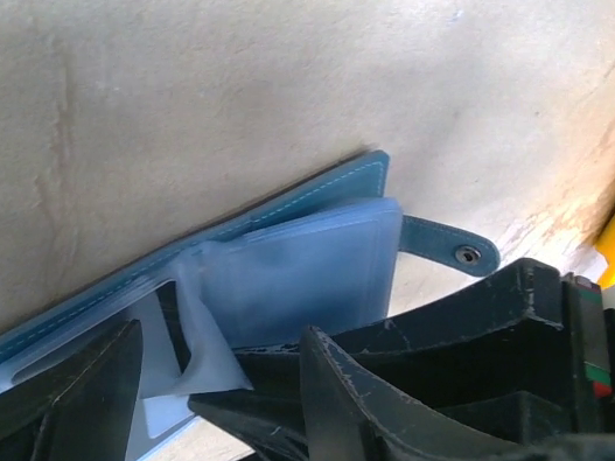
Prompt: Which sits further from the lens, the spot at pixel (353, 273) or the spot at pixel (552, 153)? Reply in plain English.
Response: That's the spot at pixel (552, 153).

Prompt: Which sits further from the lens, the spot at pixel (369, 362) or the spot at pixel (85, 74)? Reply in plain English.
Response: That's the spot at pixel (369, 362).

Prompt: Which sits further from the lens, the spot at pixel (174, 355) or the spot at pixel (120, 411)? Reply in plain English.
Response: That's the spot at pixel (174, 355).

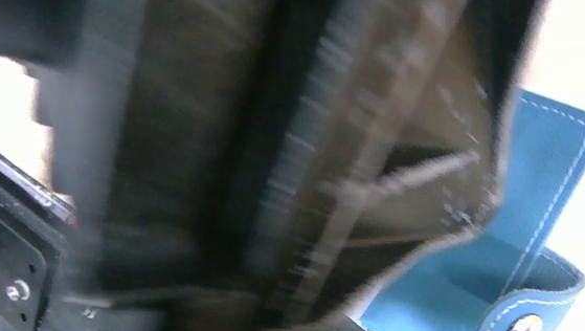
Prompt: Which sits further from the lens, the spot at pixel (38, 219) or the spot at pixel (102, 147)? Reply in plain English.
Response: That's the spot at pixel (38, 219).

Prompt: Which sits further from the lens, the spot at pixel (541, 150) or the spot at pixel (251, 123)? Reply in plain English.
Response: That's the spot at pixel (541, 150).

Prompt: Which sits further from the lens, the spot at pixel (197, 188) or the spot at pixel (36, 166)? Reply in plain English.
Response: That's the spot at pixel (36, 166).

